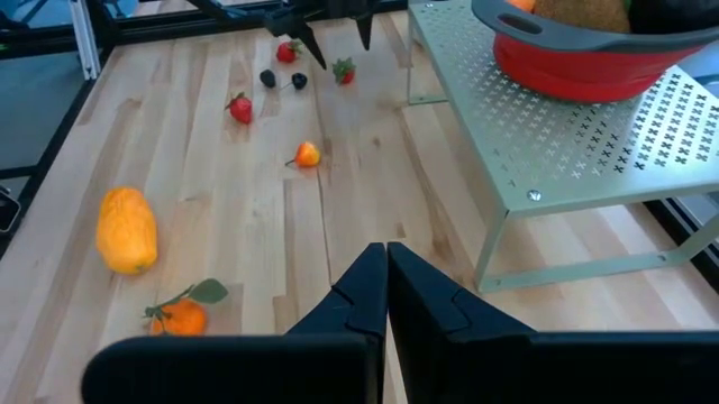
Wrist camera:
how long the yellow-orange oval fruit @ (126, 240) in real life
Use a full sentence.
Physically, the yellow-orange oval fruit @ (126, 240) is about 3.7 inches in length.

For this image, determine the depth of the small orange fruit @ (185, 314). Use a full sentence.
In camera coordinates, the small orange fruit @ (185, 314) has a depth of 12.8 inches.

Measure how far the yellow-orange oval fruit @ (126, 240) and the small orange fruit @ (185, 314) are from each other. Use a full sentence.
A string stretched from the yellow-orange oval fruit @ (126, 240) to the small orange fruit @ (185, 314) would measure 4.2 inches.

